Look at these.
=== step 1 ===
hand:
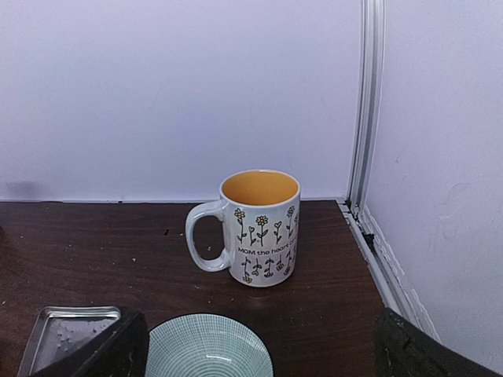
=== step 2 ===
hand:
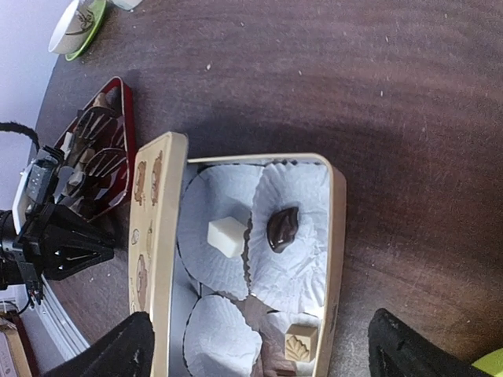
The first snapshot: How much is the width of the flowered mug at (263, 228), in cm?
The span of the flowered mug at (263, 228) from edge to edge is 12 centimeters.
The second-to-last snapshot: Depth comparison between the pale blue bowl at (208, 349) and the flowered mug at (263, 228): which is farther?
Between the flowered mug at (263, 228) and the pale blue bowl at (208, 349), the one that lies farther from the camera is the flowered mug.
